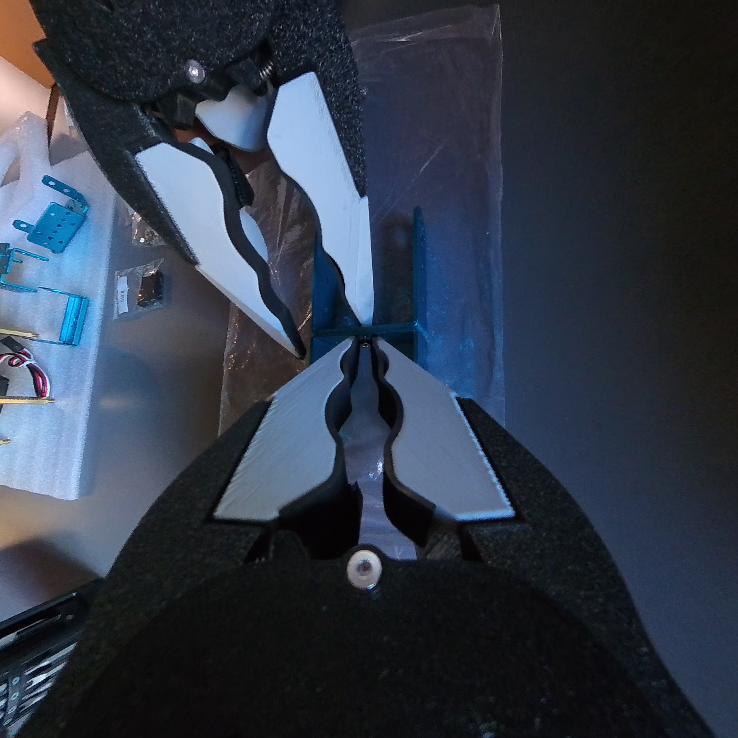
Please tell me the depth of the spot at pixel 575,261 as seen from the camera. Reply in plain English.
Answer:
From where the picture was taken, the spot at pixel 575,261 is about 145 mm away.
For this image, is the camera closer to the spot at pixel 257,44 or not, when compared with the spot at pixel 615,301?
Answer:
Yes.
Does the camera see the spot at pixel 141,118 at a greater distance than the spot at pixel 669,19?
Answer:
No.
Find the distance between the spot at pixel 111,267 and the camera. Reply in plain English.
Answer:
The spot at pixel 111,267 appears at a camera distance of 267 mm.
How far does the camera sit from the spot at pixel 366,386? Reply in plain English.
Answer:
The estimated depth of the spot at pixel 366,386 from the camera is 174 mm.
